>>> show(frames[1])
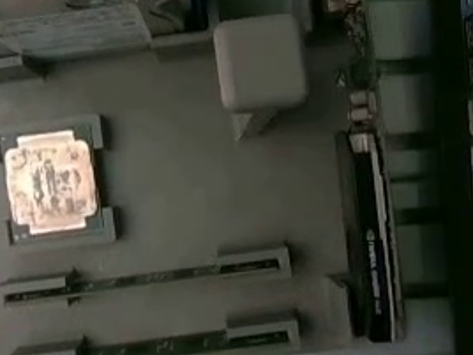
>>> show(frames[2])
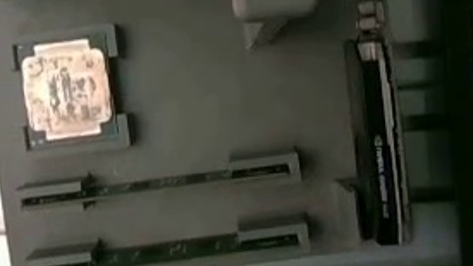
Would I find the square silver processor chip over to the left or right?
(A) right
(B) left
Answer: (B) left
